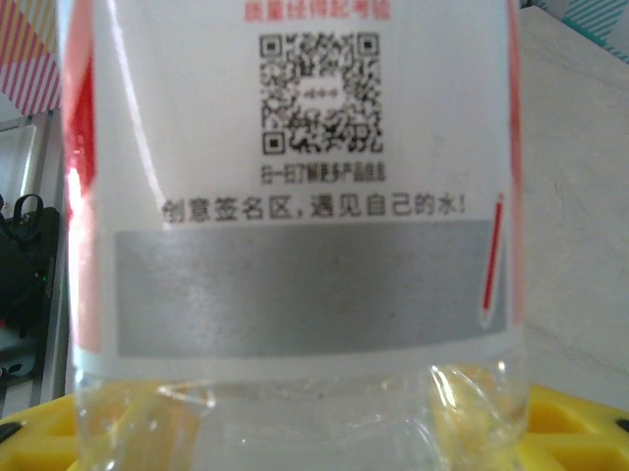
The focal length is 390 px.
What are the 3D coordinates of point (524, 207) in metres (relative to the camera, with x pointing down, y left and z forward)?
(-0.029, -0.211, 0.378)

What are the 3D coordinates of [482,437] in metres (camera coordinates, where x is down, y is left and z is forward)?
(0.034, -0.029, 0.065)

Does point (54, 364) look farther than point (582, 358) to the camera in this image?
Yes

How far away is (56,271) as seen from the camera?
0.39 metres

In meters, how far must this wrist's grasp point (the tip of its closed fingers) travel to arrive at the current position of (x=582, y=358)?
0.29

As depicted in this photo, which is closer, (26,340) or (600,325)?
(600,325)

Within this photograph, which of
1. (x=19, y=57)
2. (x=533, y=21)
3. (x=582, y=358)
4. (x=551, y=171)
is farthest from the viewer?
(x=533, y=21)

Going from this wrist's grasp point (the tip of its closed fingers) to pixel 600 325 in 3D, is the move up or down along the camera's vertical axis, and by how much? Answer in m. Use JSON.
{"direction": "down", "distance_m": 0.036}

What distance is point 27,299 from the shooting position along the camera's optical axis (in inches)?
14.27

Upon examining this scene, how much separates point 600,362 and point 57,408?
350 mm

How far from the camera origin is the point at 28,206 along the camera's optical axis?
0.44 m

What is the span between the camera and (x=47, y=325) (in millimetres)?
356

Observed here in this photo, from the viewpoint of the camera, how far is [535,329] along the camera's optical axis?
1.011 ft

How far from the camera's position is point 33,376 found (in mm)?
329

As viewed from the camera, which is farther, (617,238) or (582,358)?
(617,238)

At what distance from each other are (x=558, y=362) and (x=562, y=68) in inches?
15.97

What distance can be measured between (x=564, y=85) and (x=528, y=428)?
21.45 inches

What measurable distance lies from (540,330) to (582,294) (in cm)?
5.3

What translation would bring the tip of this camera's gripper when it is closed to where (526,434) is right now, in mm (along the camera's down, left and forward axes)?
(-4, -32, -33)

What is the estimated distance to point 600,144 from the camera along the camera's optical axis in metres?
0.42

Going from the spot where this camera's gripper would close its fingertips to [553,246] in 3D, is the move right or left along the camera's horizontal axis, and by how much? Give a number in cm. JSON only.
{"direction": "right", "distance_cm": 22.1}

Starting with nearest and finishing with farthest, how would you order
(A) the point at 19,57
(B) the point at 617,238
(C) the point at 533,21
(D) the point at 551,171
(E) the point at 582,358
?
1. (E) the point at 582,358
2. (B) the point at 617,238
3. (D) the point at 551,171
4. (A) the point at 19,57
5. (C) the point at 533,21

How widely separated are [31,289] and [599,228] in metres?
0.54

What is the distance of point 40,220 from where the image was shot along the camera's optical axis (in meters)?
0.42

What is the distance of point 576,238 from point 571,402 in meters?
0.35

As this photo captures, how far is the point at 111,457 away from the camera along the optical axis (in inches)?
2.14

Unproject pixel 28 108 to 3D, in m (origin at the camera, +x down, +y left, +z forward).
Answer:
(-0.187, 0.407, 0.554)
